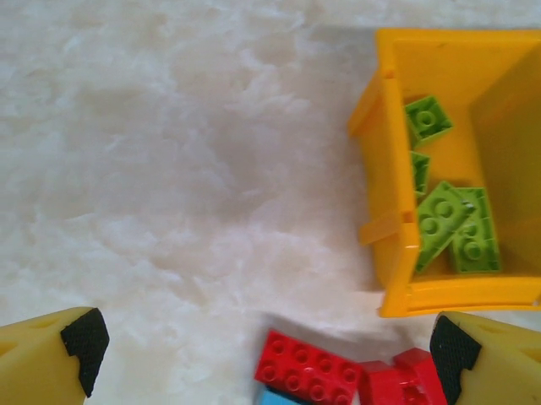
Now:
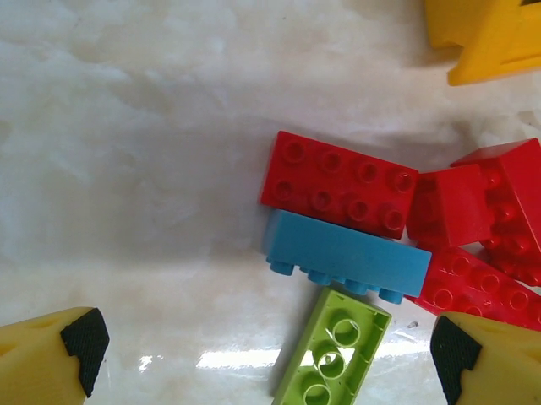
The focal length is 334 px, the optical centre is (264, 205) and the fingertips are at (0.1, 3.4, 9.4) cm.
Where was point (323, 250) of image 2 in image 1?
out of view
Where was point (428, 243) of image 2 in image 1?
out of view
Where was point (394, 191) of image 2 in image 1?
[343, 381]
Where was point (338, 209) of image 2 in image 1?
[304, 391]
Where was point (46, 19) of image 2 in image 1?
[140, 242]
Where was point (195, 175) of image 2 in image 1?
[214, 348]
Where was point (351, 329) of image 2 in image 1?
out of view
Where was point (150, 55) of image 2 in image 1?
[197, 267]
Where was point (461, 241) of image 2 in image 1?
out of view
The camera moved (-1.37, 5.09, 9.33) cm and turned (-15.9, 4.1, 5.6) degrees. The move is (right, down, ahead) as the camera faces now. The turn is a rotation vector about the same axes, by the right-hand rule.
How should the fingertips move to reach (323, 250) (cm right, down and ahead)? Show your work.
Match in image 1: out of view, so can't triangulate
Depth by eye ≈ 12.7 cm
Right of the camera = (x - centre x) · depth / focal length = (323 - 264) · 12.7 / 334 = 2.2 cm
Down from the camera = (y - centre y) · depth / focal length = (250 - 205) · 12.7 / 334 = 1.7 cm
Offset = (right, down, depth) - fingertips = (2.2, 1.7, 12.7) - (0.1, 3.4, 9.4) = (2.1, -1.7, 3.3) cm
If I closed now, would that point be between the fingertips? no
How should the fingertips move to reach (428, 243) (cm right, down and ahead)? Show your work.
Match in image 1: out of view, so can't triangulate
Depth by eye ≈ 15.1 cm
Right of the camera = (x - centre x) · depth / focal length = (428 - 264) · 15.1 / 334 = 7.4 cm
Down from the camera = (y - centre y) · depth / focal length = (243 - 205) · 15.1 / 334 = 1.7 cm
Offset = (right, down, depth) - fingertips = (7.4, 1.7, 15.1) - (0.1, 3.4, 9.4) = (7.3, -1.7, 5.7) cm
If I closed now, would that point be between the fingertips? no
